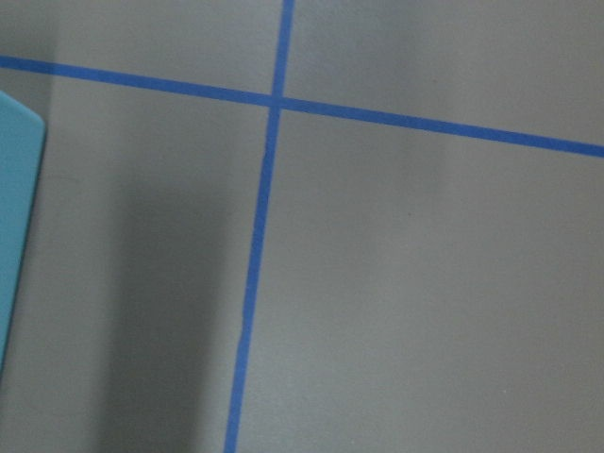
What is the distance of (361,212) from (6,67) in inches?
12.86

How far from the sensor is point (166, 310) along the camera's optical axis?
14.53 inches

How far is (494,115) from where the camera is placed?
0.38 m

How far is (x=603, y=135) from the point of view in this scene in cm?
38.3

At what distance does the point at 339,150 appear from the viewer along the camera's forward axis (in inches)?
14.80

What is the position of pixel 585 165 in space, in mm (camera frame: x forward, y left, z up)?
(382, -250, 52)

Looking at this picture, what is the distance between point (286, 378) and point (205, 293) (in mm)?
101

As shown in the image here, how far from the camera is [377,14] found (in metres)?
0.38

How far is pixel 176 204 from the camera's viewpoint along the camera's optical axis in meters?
0.37

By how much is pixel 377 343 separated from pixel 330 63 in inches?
9.65

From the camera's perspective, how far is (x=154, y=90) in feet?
1.22

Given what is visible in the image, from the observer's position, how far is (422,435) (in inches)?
14.74

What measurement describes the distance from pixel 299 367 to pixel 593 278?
0.27 m

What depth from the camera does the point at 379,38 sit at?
14.87 inches

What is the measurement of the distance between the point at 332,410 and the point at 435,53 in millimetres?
321

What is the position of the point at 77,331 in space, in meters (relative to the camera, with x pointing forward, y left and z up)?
(0.366, 0.189, -0.090)

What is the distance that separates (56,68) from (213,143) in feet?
0.48

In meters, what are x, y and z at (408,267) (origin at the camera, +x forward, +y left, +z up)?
(0.376, -0.092, -0.037)
